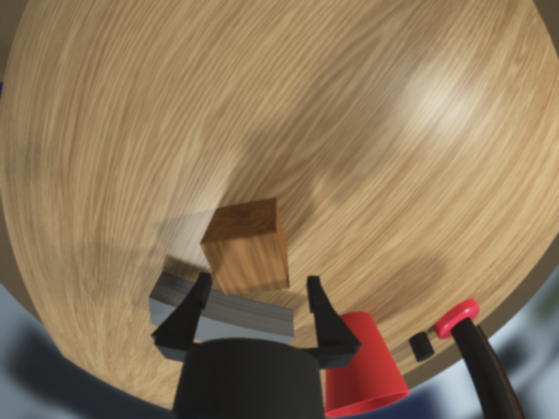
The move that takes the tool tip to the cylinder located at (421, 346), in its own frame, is 23.7 cm to the right, 20.7 cm down and 2.4 cm forward.
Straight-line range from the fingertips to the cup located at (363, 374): 14.1 cm.
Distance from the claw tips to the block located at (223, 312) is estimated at 8.3 cm.
